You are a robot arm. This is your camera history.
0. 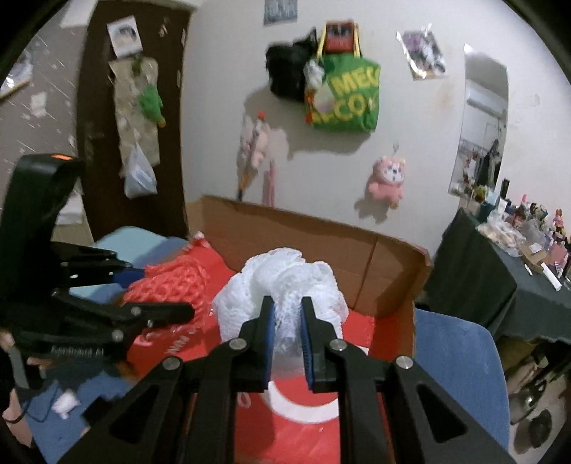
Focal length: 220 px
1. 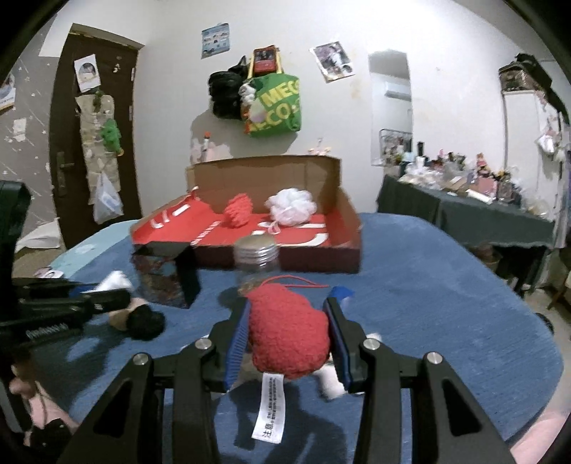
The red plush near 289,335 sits 9.3 centimetres from the camera.
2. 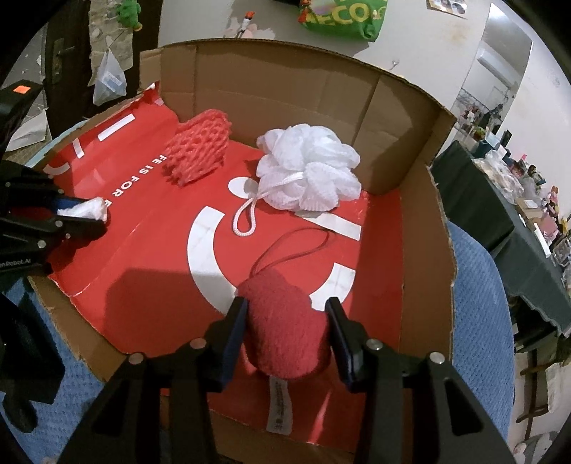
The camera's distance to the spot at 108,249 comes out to 13.3 centimetres.
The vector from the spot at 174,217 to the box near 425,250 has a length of 19.2 centimetres.
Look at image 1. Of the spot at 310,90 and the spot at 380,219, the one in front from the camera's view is the spot at 380,219.
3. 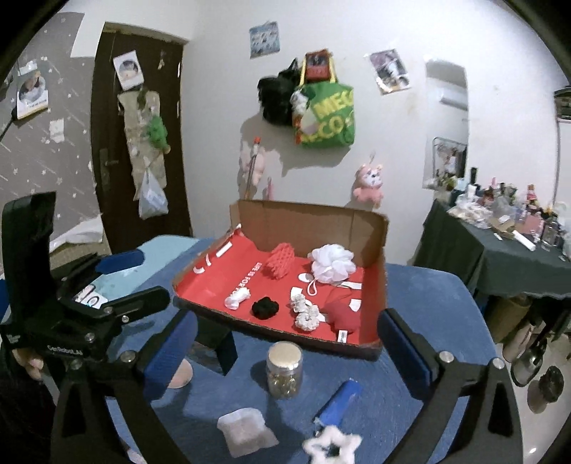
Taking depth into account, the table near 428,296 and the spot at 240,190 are 137.3 centimetres apart.
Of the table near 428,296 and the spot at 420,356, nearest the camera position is the spot at 420,356.
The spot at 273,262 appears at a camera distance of 44.4 centimetres.
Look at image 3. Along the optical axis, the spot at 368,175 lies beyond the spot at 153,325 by 78.2 centimetres.
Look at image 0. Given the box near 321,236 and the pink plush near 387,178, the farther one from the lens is the pink plush.
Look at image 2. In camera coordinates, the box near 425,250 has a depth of 12.5 centimetres.
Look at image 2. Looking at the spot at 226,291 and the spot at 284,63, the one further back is the spot at 284,63.
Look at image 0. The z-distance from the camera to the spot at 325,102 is 78.2 centimetres.
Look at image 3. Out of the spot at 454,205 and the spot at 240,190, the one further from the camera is the spot at 240,190.
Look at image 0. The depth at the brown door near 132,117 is 85.4 centimetres.
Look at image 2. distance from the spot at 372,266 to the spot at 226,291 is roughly 11.5 centimetres
